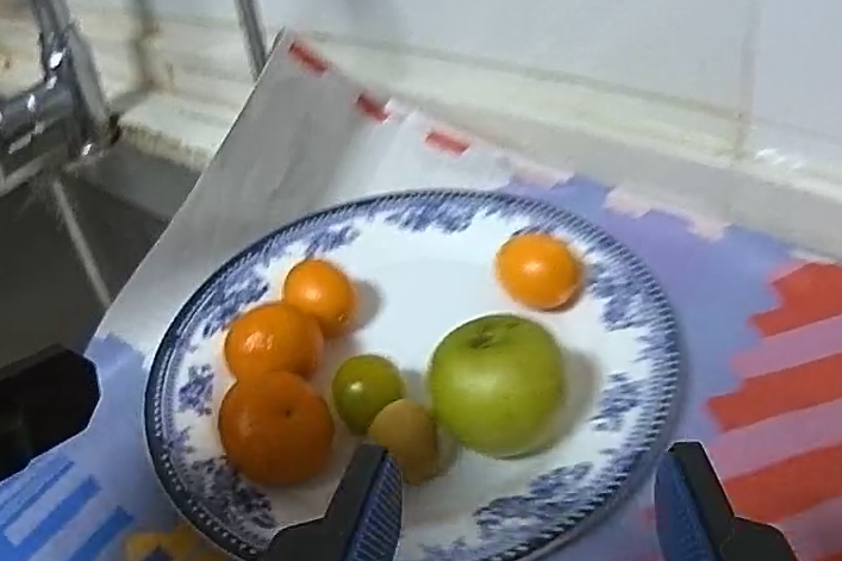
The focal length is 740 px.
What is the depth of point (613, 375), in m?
0.278
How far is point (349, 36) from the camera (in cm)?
43.4
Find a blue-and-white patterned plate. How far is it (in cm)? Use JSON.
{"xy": [642, 385], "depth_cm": 27.0}
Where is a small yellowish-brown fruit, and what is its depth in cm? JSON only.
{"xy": [412, 437], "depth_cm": 24.1}
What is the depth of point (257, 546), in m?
0.218
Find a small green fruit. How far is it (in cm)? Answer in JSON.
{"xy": [367, 388], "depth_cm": 25.9}
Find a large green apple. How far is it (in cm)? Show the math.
Location: (496, 385)
Edges: (425, 387), (567, 387)
Apparent size = 567 − 425 = 142 px
Real size ≈ 4.7 cm
Distance = focal length × real size ÷ apparent size = 740 × 4.7 ÷ 142 = 24.5 cm
